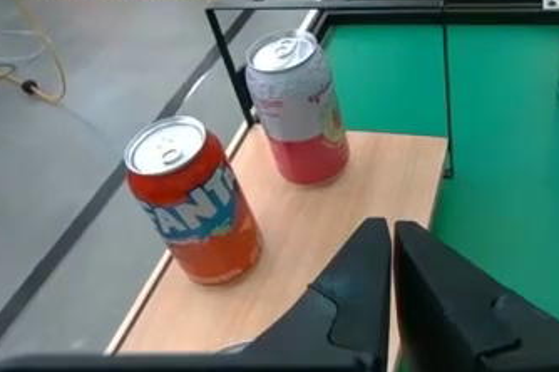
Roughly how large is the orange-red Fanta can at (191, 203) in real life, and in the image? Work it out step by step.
Physical size ≈ 12.5 cm
Edge pixels: (157, 123), (225, 282)
Apparent size = sqrt((225 - 157)^2 + (282 - 123)^2) = 173 px
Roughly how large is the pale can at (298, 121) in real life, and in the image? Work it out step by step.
Physical size ≈ 12.6 cm
Edge pixels: (278, 34), (313, 184)
Apparent size = sqrt((313 - 278)^2 + (184 - 34)^2) = 154 px
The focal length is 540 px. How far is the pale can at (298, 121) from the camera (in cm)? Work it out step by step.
Depth = focal length * physical size / apparent size = 540 * 12.6 / 154 = 44.2 cm
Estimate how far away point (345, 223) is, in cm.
43.3
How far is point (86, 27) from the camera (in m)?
2.770
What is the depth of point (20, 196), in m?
1.906
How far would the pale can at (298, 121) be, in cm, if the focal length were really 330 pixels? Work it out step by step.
Depth = focal length * physical size / apparent size = 330 * 12.6 / 154 = 27.0 cm
